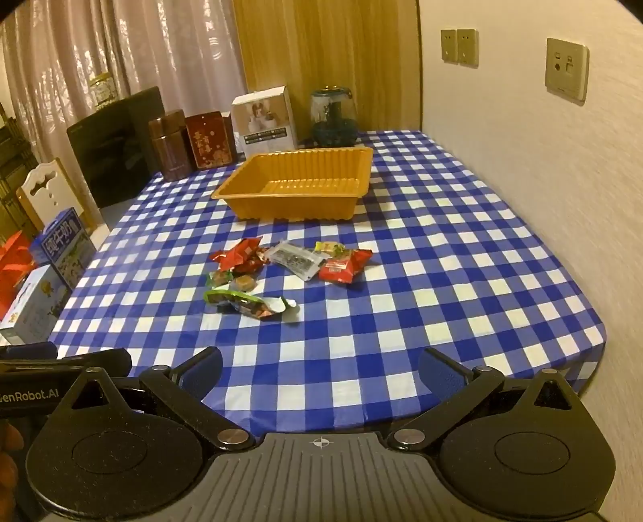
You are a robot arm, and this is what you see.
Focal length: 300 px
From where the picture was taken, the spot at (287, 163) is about 24.7 inches away.
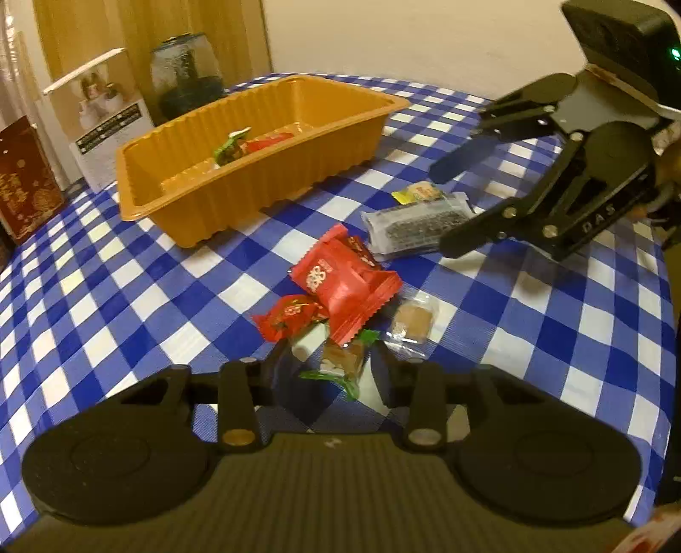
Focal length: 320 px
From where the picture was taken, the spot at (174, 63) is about 15.6 inches away.
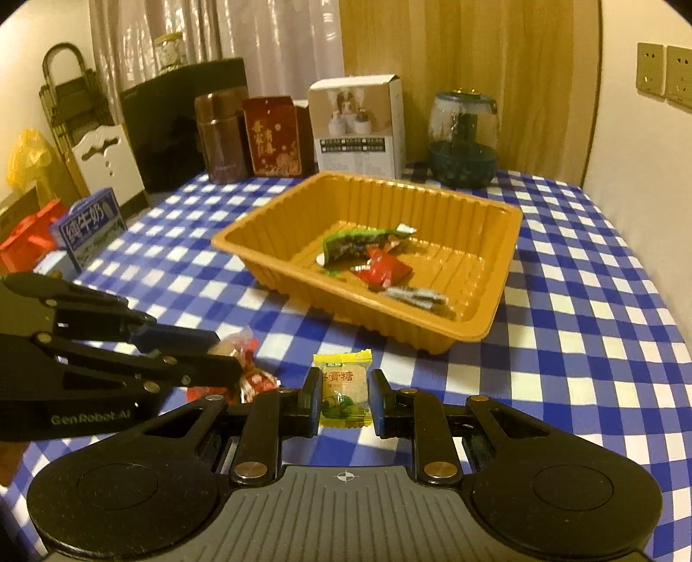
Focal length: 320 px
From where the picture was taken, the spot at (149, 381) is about 4.4 inches away.
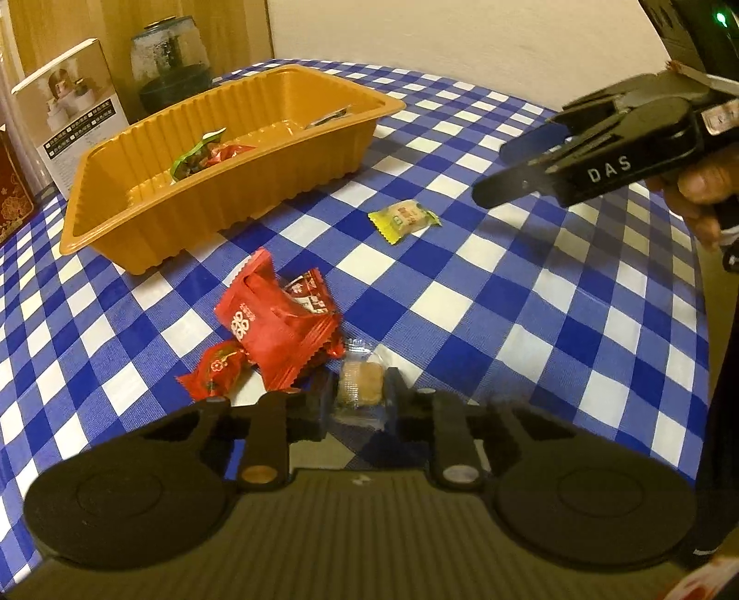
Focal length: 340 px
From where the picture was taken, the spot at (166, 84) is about 15.3 inches away.
